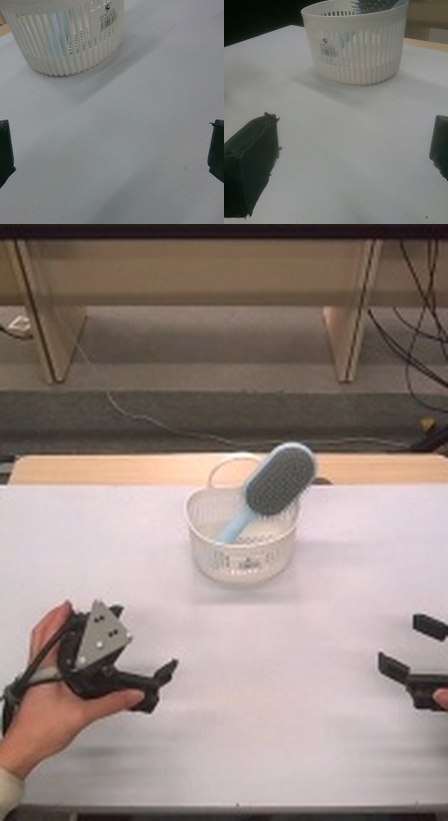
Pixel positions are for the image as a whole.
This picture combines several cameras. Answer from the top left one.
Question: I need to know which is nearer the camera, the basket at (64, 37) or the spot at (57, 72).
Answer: basket at (64, 37)

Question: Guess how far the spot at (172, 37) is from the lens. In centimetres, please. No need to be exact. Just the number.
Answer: 31

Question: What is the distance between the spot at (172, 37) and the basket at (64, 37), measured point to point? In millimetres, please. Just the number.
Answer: 170

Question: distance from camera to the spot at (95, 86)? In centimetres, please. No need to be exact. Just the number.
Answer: 24

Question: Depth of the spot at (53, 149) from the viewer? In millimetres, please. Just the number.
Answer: 185

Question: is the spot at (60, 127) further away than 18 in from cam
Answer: No.

